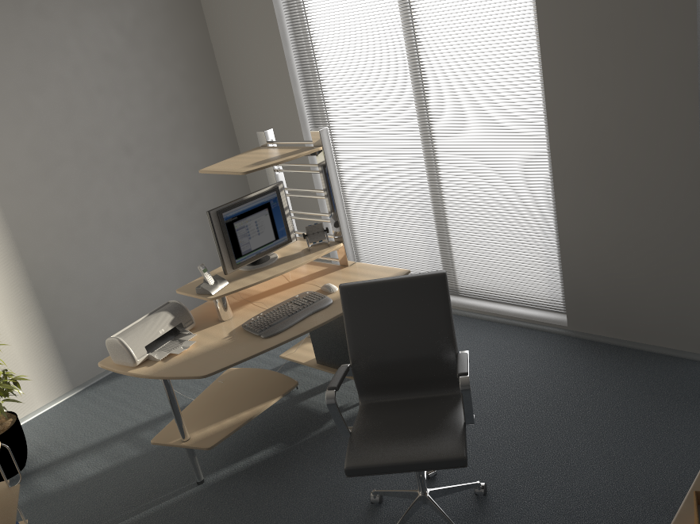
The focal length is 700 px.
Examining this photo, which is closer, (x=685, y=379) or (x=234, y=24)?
(x=685, y=379)

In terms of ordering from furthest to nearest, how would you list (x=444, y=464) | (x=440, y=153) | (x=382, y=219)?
(x=382, y=219)
(x=440, y=153)
(x=444, y=464)

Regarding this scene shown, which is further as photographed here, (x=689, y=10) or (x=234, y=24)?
(x=234, y=24)

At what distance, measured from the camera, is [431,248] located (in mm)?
4978

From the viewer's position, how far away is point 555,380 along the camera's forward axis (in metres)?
3.98

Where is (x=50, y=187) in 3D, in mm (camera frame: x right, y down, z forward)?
(-2003, -500, 4733)

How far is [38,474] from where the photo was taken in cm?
416

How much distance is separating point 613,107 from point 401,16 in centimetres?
154

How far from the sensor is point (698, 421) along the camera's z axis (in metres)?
3.42

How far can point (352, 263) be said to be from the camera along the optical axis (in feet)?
13.9

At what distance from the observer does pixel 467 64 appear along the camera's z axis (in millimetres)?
4171

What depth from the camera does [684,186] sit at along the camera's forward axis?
3558 millimetres

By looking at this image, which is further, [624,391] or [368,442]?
[624,391]

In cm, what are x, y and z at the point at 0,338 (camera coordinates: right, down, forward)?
(-227, 50, 461)

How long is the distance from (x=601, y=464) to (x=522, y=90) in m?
2.07

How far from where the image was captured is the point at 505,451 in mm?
3503

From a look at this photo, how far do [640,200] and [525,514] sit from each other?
1.76 metres

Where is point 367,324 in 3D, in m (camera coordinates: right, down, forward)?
(0.08, 0.28, 3.14)

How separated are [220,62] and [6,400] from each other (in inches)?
117

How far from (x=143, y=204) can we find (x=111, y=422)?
162cm

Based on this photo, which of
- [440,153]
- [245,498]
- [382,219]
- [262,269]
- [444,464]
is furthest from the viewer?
[382,219]

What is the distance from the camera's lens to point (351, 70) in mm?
4947

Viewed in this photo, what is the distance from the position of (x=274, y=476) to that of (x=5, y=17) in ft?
10.7
